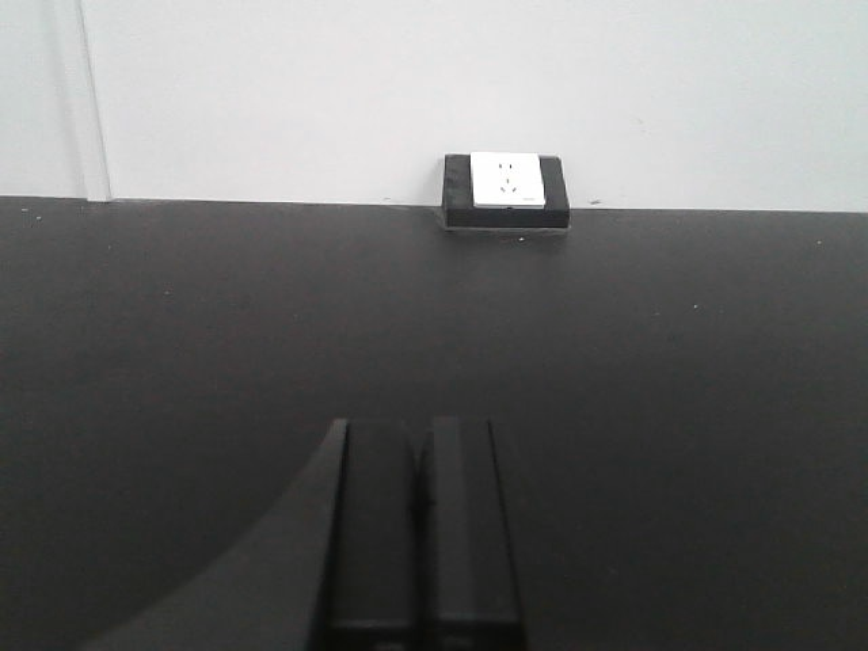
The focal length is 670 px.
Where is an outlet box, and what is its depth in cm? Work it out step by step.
Pixel: (507, 179)
Edge pixels: (472, 180), (541, 180)
Span in the image = 541 - 472 = 69 px
Actual span ≈ 8.4 cm
Depth = focal length · actual span / span in the image = 670 · 8.4 / 69 = 81.6 cm
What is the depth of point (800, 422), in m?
0.45
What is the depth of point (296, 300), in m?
0.59
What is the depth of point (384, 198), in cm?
86.6
